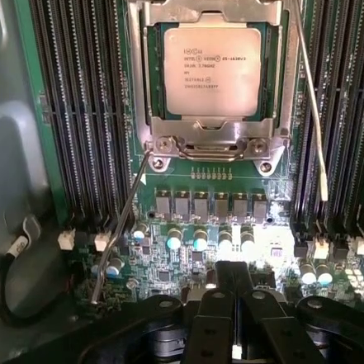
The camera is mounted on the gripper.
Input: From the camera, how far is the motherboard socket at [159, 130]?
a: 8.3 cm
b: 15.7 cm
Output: b
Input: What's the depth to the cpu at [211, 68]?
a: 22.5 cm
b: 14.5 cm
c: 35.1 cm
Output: b
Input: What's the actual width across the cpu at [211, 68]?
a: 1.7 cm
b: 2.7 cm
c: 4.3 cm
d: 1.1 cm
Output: c
